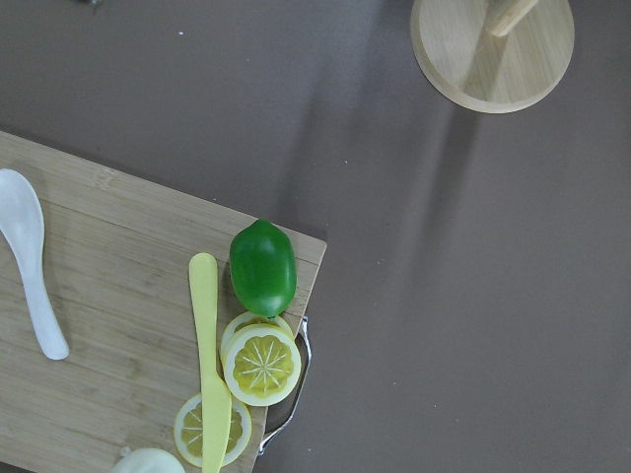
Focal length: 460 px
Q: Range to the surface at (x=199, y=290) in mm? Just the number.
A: 357
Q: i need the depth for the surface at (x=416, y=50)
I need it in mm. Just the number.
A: 406
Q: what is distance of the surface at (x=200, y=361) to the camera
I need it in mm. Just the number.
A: 351
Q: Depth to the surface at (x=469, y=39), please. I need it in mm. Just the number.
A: 402
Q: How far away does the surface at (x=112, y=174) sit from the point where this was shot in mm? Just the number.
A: 366
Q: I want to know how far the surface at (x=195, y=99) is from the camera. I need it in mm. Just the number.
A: 391
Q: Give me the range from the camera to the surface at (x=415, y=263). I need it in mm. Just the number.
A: 393
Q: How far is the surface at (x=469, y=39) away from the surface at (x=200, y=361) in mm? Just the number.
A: 355
